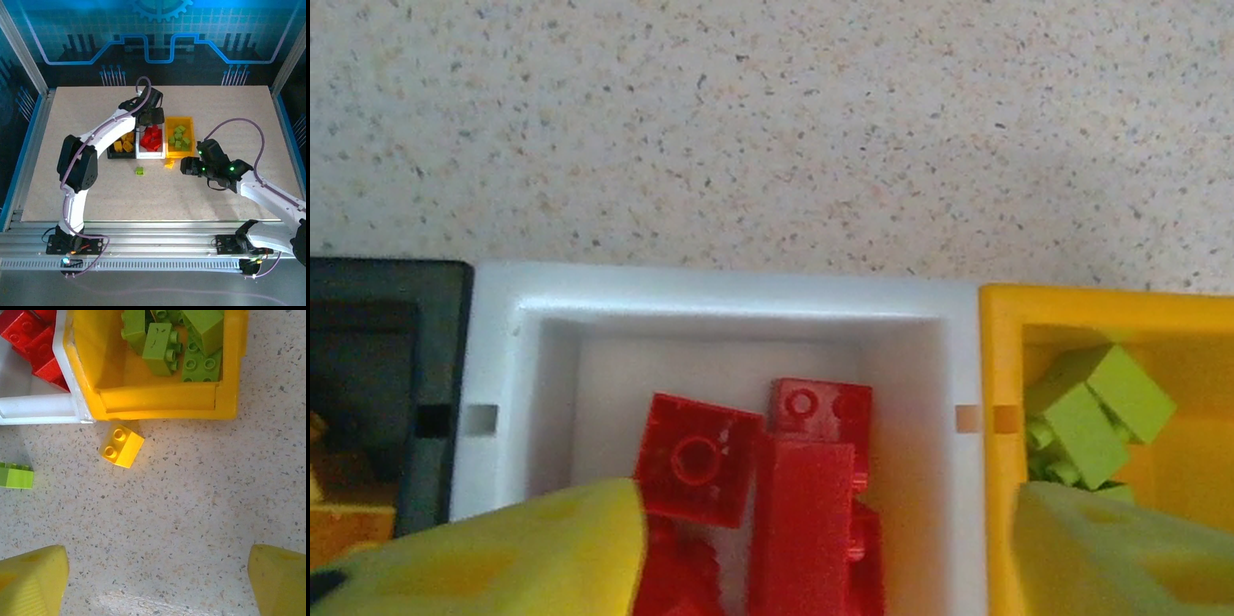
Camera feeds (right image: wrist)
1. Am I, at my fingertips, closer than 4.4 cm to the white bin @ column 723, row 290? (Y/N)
N.
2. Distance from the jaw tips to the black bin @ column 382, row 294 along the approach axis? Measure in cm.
4.7
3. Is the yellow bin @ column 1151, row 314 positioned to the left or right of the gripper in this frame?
right
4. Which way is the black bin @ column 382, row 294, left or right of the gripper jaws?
left
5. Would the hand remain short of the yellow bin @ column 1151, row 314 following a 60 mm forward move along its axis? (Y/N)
Y.
